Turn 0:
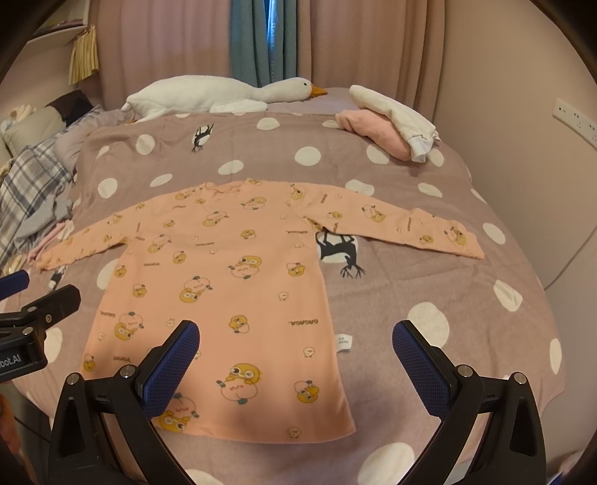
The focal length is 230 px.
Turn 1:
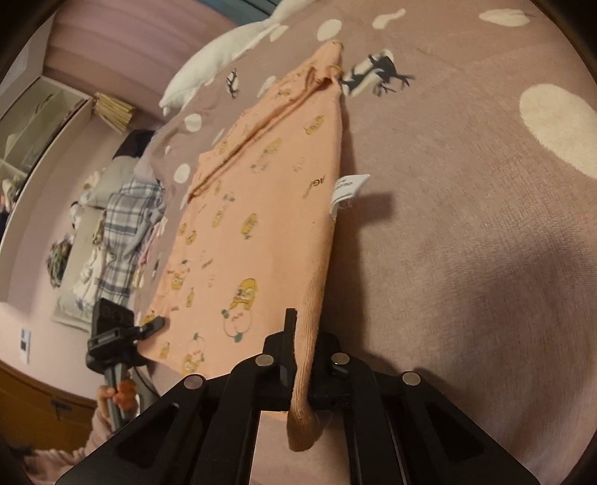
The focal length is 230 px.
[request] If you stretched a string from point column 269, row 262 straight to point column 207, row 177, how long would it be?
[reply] Close to 25.7 cm.
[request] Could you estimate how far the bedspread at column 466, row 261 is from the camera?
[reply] 6.1 cm or so.
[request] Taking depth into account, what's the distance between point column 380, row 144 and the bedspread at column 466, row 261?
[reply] My estimate is 7.4 cm.
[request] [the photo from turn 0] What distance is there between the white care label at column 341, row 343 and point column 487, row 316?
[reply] Somewhere around 24.3 cm.
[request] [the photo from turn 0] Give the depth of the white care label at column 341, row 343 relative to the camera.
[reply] Somewhere near 23.6 cm.
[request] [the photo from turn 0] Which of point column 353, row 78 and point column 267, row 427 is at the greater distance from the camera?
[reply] I'd go with point column 353, row 78.
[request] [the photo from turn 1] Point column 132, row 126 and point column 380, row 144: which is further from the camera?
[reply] Point column 132, row 126 sits farther back.
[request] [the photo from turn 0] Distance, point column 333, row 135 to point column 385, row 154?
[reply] It comes to 15.5 cm.
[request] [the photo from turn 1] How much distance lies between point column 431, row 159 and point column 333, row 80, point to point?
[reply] About 17.0 cm.
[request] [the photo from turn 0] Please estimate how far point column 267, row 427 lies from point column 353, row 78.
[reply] Somewhere around 152.2 cm.
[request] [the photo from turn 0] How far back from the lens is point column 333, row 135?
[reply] 56.7 cm or so.
